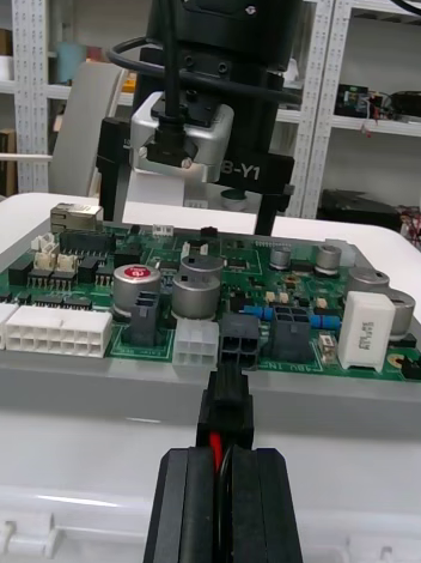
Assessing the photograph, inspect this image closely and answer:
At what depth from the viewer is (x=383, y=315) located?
0.499 feet

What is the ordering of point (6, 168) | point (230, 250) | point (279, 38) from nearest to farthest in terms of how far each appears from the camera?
point (279, 38), point (230, 250), point (6, 168)

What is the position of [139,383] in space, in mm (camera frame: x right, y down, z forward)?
(-22, 32, 150)

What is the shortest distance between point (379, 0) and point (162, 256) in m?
2.691

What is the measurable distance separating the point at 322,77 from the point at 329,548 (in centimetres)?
263.7

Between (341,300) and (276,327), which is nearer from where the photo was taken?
(276,327)

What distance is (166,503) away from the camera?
0.095 m

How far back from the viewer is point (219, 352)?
15.6 centimetres

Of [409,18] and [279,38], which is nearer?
[279,38]

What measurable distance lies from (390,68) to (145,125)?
3203 mm

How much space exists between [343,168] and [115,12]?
1.731m

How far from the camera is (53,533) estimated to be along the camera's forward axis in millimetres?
172

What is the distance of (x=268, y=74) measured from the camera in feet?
0.771

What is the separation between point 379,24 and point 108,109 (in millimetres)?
2462

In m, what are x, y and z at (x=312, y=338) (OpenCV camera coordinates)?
(0.039, 0.022, 0.179)

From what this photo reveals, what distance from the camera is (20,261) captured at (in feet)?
0.723

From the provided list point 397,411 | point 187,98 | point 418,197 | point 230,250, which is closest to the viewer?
point 397,411

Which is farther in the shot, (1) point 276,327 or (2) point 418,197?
(2) point 418,197

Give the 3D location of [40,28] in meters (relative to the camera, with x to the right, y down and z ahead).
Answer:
(-0.867, -1.288, 2.334)

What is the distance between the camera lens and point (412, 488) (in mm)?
166

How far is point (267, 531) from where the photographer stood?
90 mm

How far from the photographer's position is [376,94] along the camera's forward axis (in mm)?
2550

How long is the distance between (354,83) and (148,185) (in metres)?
1.492
